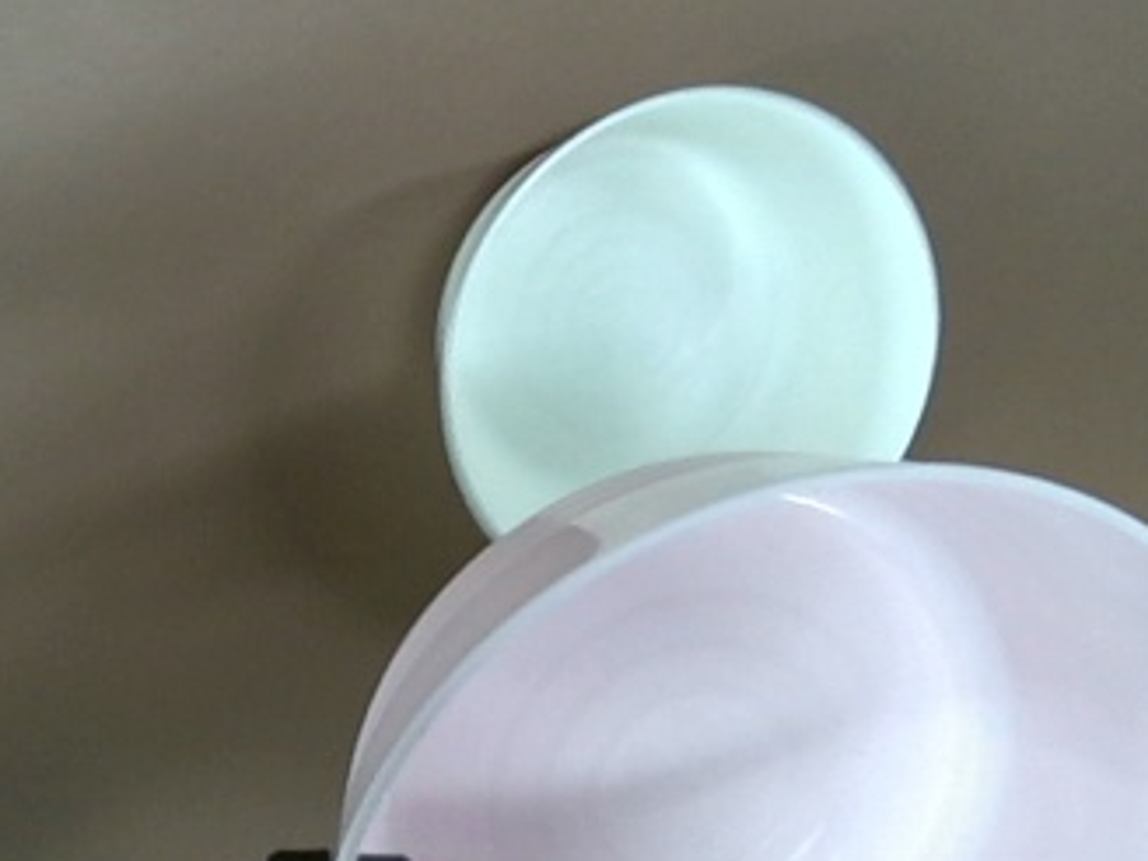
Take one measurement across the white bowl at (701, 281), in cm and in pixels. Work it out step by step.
Real size ≈ 12.4 cm
Opposite edges: (437, 341), (925, 247)
Size in the image = √((925 - 437)² + (341 - 247)²) = 497 px
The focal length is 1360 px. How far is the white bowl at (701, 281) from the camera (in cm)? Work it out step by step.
Depth = focal length · real size / size in the image = 1360 · 12.4 / 497 = 33.9 cm
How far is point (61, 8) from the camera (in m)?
0.29
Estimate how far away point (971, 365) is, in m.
0.38
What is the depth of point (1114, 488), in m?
0.41
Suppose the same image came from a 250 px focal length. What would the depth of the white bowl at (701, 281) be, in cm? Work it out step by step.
Depth = focal length · real size / size in the image = 250 · 12.4 / 497 = 6.2 cm
